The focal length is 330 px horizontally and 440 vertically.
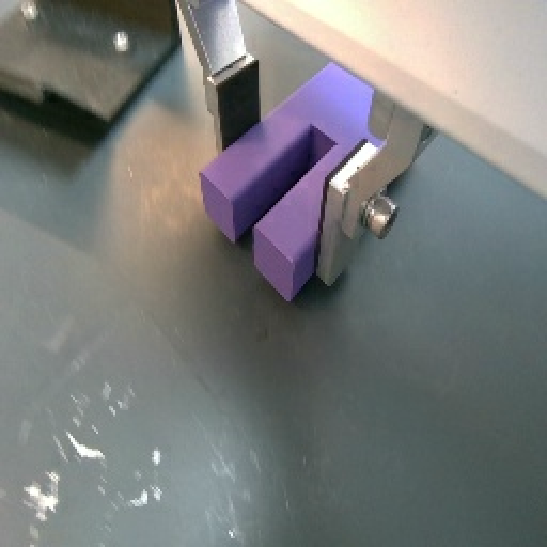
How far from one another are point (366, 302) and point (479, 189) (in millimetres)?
84

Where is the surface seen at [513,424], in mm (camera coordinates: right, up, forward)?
(88, -40, 118)

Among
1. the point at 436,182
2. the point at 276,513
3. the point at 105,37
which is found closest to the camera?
the point at 276,513

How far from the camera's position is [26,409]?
11.9cm

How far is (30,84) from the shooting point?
5.61 inches

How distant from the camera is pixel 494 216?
0.160 meters

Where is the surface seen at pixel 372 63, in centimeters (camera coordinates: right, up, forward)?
(2.3, 3.5, 7.3)

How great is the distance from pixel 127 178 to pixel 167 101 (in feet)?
0.167

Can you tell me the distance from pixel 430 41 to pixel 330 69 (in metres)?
0.120

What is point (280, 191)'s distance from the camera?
6.20 inches

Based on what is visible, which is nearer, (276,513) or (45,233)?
(276,513)

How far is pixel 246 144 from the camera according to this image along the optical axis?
14.8 centimetres

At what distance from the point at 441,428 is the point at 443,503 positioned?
0.061 ft

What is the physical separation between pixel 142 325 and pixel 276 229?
0.061m

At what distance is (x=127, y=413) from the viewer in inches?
4.69

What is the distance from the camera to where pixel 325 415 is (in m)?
0.119

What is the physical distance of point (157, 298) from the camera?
14.0 centimetres

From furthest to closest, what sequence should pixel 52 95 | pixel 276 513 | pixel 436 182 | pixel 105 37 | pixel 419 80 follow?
pixel 105 37
pixel 436 182
pixel 52 95
pixel 276 513
pixel 419 80

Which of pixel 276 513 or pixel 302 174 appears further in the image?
pixel 302 174

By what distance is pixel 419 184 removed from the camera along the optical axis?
0.555ft

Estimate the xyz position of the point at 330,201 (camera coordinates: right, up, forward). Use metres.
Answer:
(0.021, 0.018, 0.112)

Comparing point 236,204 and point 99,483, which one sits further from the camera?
point 236,204
